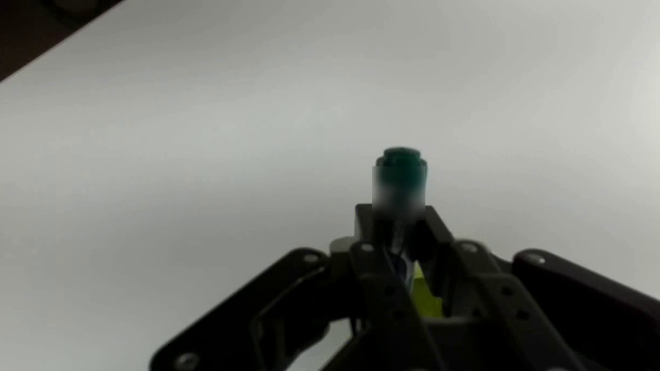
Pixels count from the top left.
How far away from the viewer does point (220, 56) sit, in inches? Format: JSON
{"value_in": 14.7}
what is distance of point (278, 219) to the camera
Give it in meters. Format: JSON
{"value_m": 0.384}
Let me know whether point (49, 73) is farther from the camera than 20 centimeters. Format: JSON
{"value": true}
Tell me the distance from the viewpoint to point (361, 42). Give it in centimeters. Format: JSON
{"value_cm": 38.0}
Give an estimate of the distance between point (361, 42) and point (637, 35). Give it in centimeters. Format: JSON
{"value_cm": 27.2}
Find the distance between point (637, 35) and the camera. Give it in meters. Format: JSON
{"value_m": 0.393}
